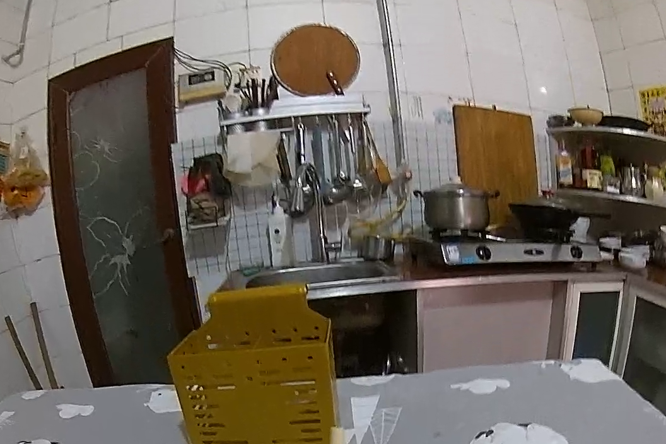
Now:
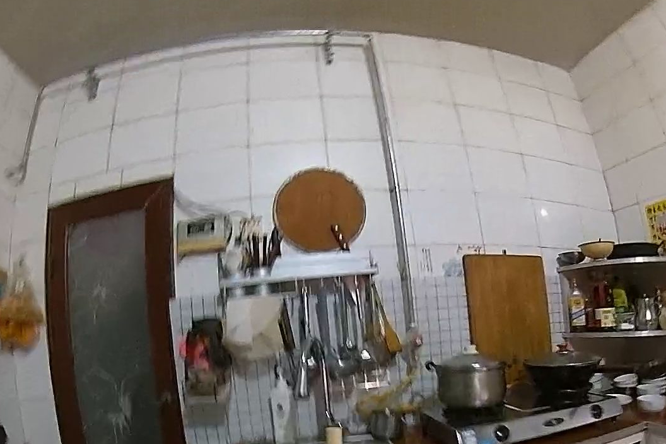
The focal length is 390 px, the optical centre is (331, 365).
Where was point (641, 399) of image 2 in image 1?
[622, 255]
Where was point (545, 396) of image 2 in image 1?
[528, 234]
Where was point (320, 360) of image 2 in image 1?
[315, 188]
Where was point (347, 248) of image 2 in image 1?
[341, 92]
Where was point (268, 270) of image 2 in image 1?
[266, 110]
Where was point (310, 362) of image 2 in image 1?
[305, 187]
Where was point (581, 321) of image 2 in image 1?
[568, 180]
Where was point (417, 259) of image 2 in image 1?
[408, 105]
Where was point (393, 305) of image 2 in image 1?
[384, 144]
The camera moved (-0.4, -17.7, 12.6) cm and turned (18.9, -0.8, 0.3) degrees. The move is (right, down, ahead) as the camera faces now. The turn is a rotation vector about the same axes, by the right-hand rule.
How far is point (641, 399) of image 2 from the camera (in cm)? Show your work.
In image 1: (622, 255)
Lens distortion: too large to triangulate
Depth ~ 121.6 cm
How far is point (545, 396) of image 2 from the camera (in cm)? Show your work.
In image 1: (528, 234)
Lens distortion: too large to triangulate
Depth ~ 128.8 cm
